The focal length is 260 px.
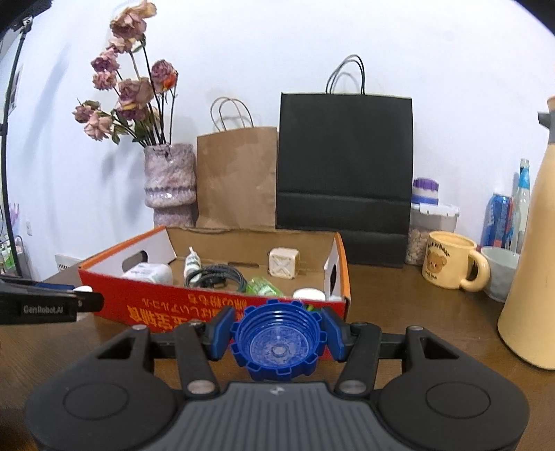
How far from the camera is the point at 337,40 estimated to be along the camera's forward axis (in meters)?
0.44

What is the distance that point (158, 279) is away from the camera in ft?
1.03

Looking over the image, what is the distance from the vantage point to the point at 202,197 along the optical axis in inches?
23.00

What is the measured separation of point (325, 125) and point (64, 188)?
1061 mm

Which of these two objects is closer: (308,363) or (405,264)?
(308,363)

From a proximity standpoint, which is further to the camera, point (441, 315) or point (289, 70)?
point (289, 70)

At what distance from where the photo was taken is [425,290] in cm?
36.4

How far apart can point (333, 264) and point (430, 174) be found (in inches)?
13.91

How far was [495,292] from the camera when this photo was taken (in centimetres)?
30.4

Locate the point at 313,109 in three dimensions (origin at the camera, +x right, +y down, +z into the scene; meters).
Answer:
(0.062, -0.257, 0.418)

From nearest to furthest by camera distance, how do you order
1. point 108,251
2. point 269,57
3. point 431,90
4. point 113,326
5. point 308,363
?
point 308,363 → point 113,326 → point 108,251 → point 431,90 → point 269,57

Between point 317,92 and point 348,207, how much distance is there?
0.28m

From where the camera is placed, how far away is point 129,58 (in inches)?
22.01

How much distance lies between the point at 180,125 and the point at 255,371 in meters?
0.67

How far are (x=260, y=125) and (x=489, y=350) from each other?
604mm

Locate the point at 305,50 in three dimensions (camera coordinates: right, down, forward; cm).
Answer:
(6.1, -46.4, 46.3)

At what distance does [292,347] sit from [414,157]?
534 millimetres

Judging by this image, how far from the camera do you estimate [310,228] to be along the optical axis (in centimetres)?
47.9

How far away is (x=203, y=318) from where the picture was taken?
0.24 metres

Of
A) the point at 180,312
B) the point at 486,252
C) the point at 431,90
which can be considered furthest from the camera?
the point at 431,90

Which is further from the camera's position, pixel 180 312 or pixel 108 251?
pixel 108 251

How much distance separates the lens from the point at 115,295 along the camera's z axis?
0.825ft

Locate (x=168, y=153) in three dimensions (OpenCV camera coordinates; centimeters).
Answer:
(-24.2, -21.3, 49.8)
